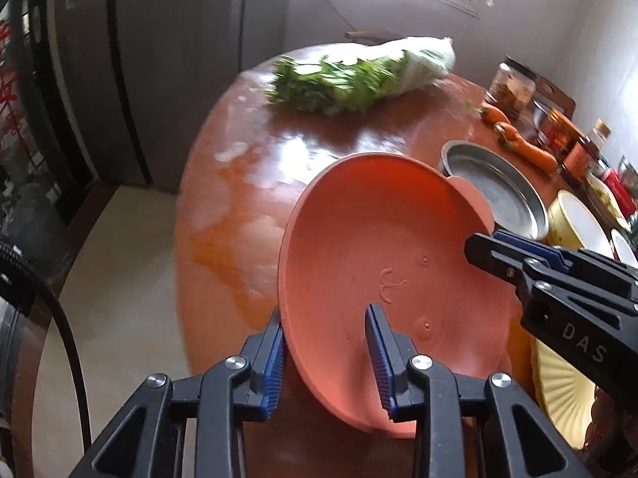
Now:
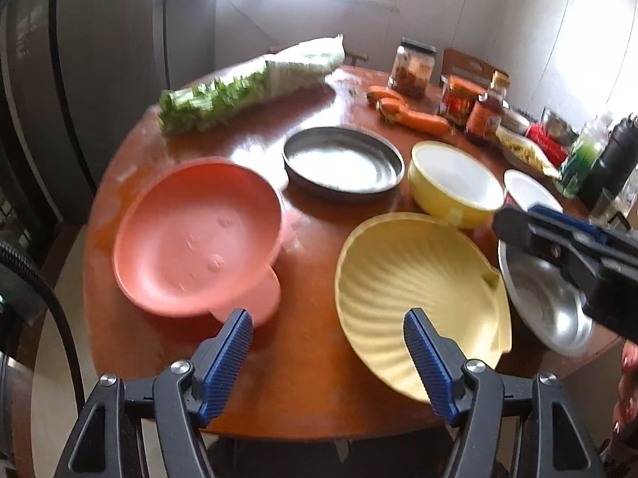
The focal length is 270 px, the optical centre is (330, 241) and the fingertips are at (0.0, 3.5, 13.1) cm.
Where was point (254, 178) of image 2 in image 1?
[454, 196]
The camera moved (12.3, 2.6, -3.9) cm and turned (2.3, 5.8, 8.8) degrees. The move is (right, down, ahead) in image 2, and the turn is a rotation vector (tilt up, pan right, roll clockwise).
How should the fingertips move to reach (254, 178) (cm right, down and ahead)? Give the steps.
In image 1: (454, 196)
Lens distortion: small
Corrected for the turn = (454, 196) rotated by (-2.3, -5.8, -8.8) degrees = (415, 193)
Disparity in x = 415 − 254 = 161 px
Pixels from centre = 415 − 330 = 85 px
Depth = (focal length × move right − pixels from centre × move ahead) ÷ disparity = (270 × 12.3 − 85 × (-3.9)) ÷ 161 = (3321 − (-331.5)) ÷ 161 = 3652.5 ÷ 161 = 22.7 cm
Right of the camera ≈ -6.7 cm
Down from the camera ≈ -5.6 cm
From the fingertips = (right, down, depth) − fingertips = (-6.7, -5.6, 22.7) − (0.0, 3.5, 13.1) = (-6.7, -9.1, 9.6) cm
If I closed now, would that point be between the fingertips? no
